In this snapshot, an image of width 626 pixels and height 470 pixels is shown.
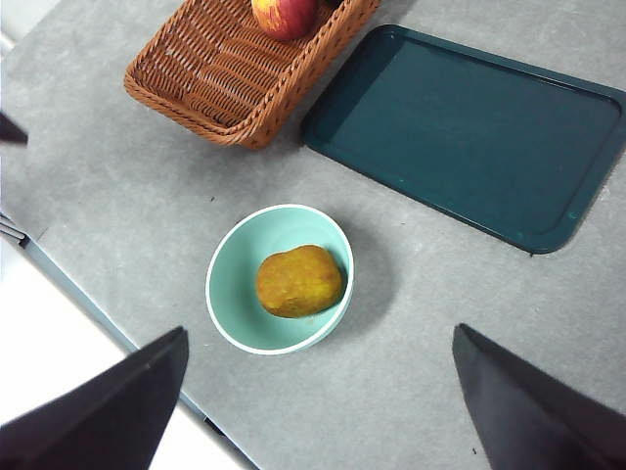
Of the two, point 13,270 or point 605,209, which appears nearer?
point 605,209

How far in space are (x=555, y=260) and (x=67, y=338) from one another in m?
0.444

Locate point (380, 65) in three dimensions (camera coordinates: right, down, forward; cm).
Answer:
(6.2, -17.4, 45.6)

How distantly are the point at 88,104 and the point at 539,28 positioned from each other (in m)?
0.527

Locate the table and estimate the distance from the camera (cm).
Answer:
(128, 185), 49.3 cm

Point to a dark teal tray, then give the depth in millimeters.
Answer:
[469,132], 397 millimeters

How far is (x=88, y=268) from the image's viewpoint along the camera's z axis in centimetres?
46.1

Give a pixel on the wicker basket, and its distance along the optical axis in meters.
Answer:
[235, 78], 0.499 meters

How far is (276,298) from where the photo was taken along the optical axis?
0.344 meters

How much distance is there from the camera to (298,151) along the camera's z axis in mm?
447

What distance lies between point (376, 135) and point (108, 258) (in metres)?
0.301

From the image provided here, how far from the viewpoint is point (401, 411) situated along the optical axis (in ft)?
1.069

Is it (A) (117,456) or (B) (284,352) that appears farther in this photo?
(B) (284,352)

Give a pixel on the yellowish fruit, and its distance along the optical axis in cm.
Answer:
[300, 282], 34.1 cm

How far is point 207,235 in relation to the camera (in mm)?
437

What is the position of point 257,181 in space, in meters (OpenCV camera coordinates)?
(-0.064, -0.053, 0.446)

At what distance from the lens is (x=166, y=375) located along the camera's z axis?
0.107 meters

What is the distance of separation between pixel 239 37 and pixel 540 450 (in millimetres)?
535

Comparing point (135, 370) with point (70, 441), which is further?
point (135, 370)

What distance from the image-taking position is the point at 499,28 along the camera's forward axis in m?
0.437

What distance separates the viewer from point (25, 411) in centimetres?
41.3

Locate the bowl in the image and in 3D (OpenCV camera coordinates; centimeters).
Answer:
[226, 310], at (-7.9, 6.4, 36.7)
